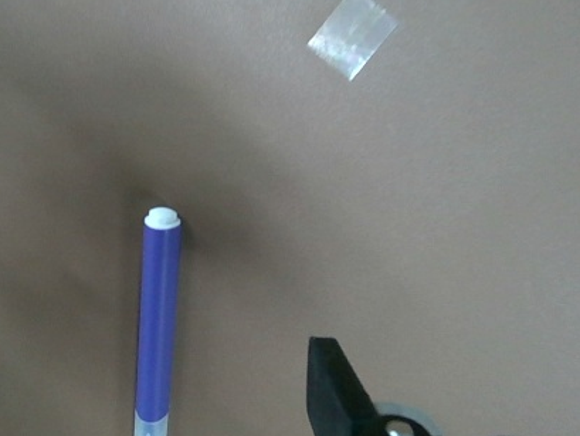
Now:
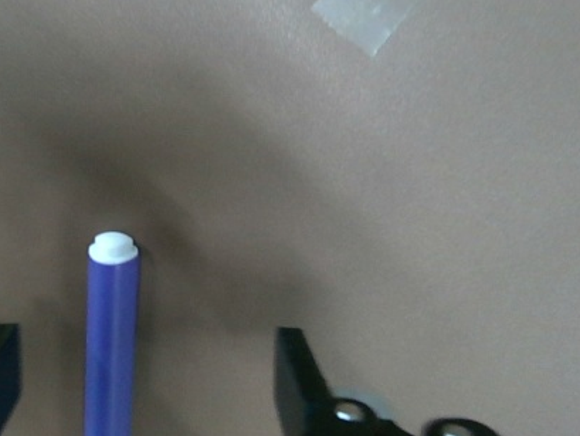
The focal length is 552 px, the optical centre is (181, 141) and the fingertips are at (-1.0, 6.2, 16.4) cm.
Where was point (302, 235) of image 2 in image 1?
[295, 228]
